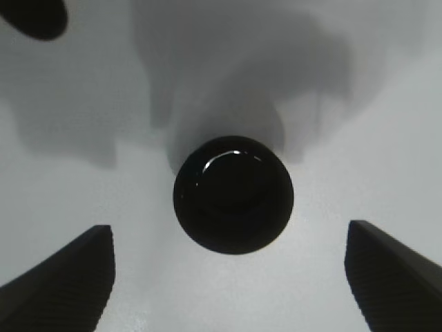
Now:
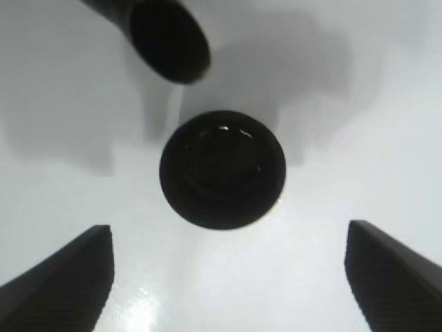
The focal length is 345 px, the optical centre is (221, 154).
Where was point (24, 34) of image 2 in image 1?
out of view
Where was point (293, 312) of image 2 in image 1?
[252, 278]
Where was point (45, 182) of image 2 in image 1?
out of view
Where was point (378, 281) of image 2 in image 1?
on the gripper
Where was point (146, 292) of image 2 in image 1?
hidden
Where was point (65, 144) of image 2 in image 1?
[10, 117]
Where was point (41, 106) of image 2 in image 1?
out of view
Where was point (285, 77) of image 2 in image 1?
[220, 41]
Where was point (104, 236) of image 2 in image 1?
on the gripper
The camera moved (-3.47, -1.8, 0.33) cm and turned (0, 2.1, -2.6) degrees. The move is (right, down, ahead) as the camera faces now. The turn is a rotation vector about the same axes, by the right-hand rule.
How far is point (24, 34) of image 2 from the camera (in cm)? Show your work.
In image 1: out of view, so can't triangulate
Depth ≈ 14.8 cm
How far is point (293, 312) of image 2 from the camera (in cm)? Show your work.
In image 1: (252, 278)
Lens distortion: small
With the camera's turn undone = (252, 278) rotated by (0, -2.1, 2.6) degrees = (234, 279)
Disparity in x = 234 − 293 = -59 px
Pixels from centre = 234 − 221 = 13 px
Depth = (focal length × move right − pixels from centre × move ahead) ÷ disparity = (345 × (-3.47) − 13 × 0.33) ÷ (-59) = (-1197.15 − 4.29) ÷ (-59) = -1201.44 ÷ (-59) = 20.4 cm
